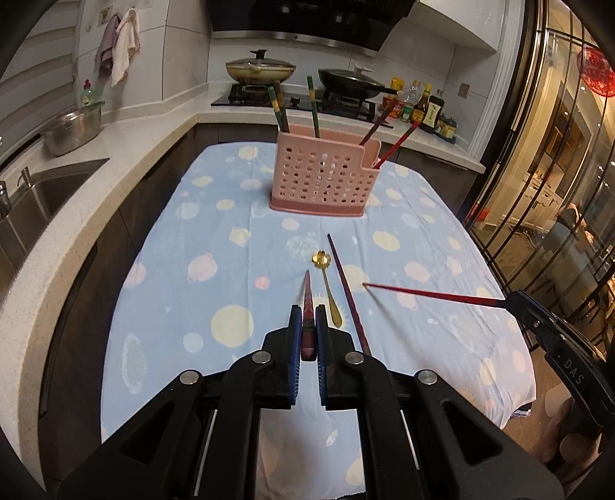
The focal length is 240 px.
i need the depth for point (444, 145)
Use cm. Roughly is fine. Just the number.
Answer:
93
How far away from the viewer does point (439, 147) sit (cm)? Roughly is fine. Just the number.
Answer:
87
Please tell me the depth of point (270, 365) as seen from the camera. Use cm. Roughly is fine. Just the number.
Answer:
7
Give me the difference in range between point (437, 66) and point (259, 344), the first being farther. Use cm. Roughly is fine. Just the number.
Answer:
74
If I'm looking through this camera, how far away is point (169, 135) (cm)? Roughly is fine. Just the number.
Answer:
49
